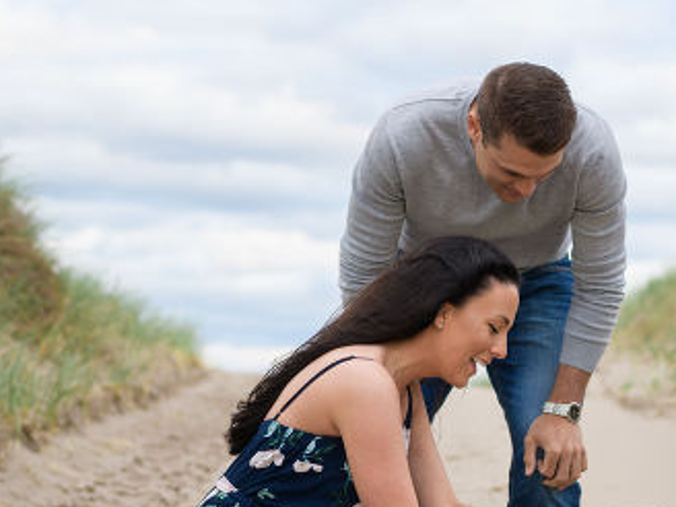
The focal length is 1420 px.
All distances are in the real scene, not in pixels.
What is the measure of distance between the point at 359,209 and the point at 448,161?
1.28 feet

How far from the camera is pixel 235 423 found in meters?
4.81

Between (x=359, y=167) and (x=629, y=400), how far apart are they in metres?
8.54

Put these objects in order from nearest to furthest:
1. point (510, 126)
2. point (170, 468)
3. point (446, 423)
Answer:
point (510, 126), point (170, 468), point (446, 423)

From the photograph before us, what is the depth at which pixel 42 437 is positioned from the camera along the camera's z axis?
10.2m

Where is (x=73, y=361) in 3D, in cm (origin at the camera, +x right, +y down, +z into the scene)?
(-233, 96, 1259)

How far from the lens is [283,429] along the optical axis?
4451 mm

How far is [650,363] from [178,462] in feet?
18.6

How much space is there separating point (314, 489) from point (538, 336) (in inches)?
49.7

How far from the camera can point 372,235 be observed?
528 centimetres

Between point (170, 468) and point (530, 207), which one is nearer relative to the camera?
point (530, 207)

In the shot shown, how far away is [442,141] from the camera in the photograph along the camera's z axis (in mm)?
5077

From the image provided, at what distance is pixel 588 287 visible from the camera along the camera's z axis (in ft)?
17.3

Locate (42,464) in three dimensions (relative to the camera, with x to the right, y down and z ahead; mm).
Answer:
(-2011, 1440, 9681)

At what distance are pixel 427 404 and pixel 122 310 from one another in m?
11.7

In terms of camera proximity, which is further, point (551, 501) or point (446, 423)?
point (446, 423)

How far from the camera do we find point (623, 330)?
17311mm

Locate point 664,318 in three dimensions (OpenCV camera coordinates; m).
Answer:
(3.64, 0.72, 15.64)

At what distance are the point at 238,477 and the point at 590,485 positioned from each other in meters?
5.50

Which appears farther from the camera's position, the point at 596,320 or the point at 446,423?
the point at 446,423

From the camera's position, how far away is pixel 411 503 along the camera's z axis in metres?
4.15

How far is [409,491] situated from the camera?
4156 millimetres

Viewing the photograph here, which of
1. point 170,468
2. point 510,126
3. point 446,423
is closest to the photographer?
point 510,126
